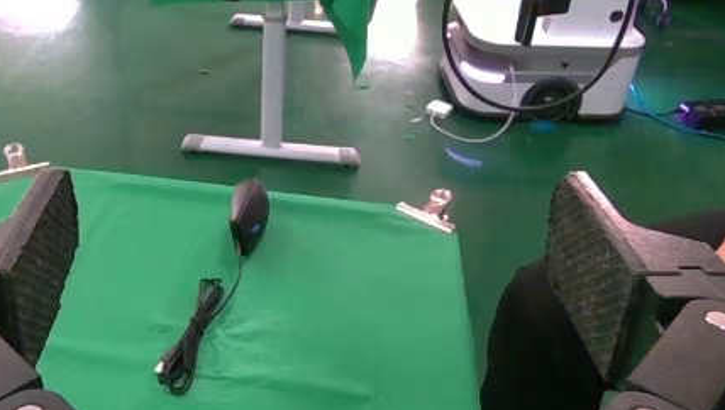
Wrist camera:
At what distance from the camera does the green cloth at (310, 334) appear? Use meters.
0.772 m, roughly.
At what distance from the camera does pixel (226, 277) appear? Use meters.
0.820 m, roughly.
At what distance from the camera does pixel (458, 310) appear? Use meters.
0.831 m, roughly.
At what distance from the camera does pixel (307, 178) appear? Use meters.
2.111 m, roughly.
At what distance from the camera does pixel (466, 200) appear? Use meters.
2.113 m, roughly.
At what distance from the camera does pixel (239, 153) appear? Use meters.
2.225 m, roughly.
